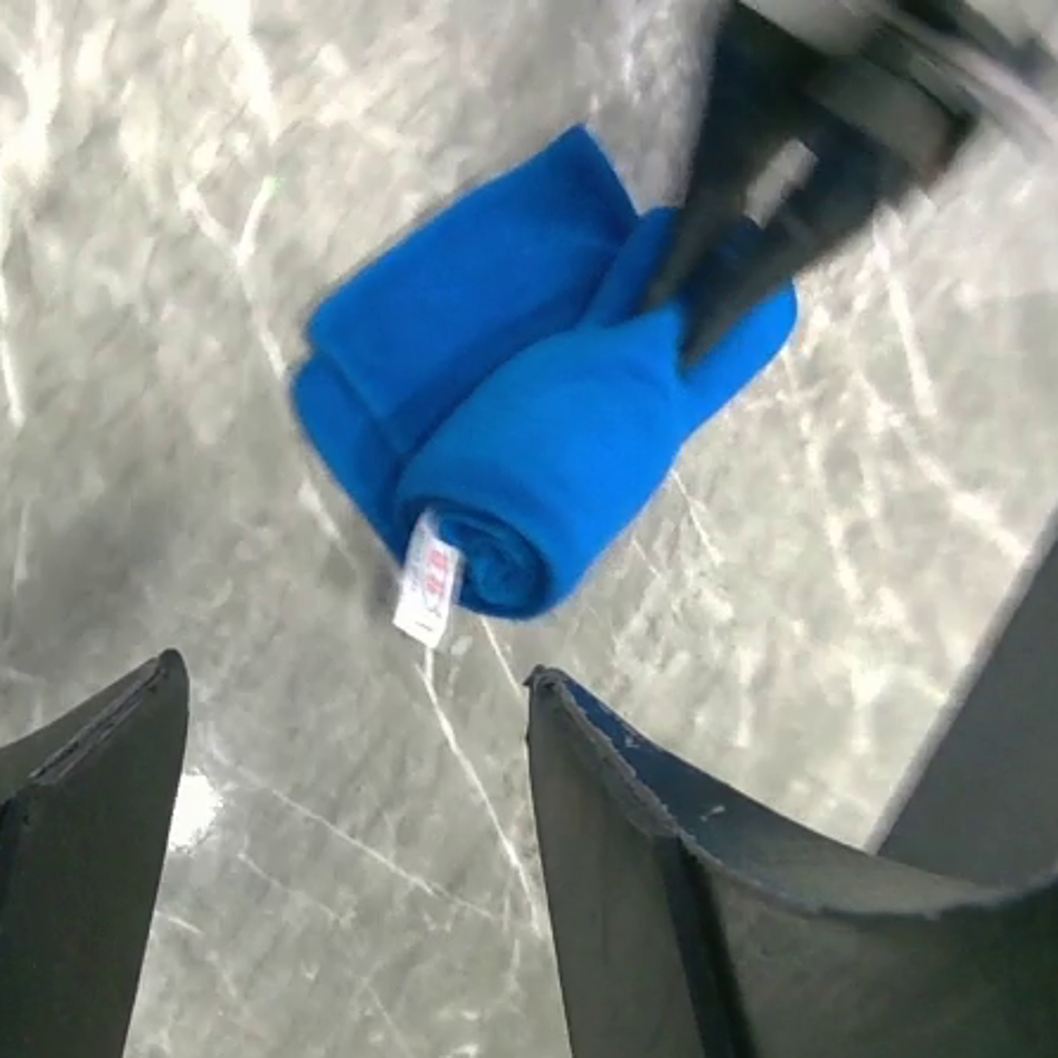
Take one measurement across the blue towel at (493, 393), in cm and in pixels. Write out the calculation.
Real size ≈ 13.5 cm
Edges: (377, 529), (644, 218)
Apparent size = √((644 − 377)² + (529 − 218)²) = 410 px
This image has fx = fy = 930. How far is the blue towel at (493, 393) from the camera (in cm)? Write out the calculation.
Depth = focal length × real size / apparent size = 930 × 13.5 / 410 = 30.6 cm
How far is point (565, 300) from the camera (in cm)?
32.2
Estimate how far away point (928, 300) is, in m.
0.427
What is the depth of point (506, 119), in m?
0.328
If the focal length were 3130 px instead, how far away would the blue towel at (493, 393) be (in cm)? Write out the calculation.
Depth = focal length × real size / apparent size = 3130 × 13.5 / 410 = 103.1 cm
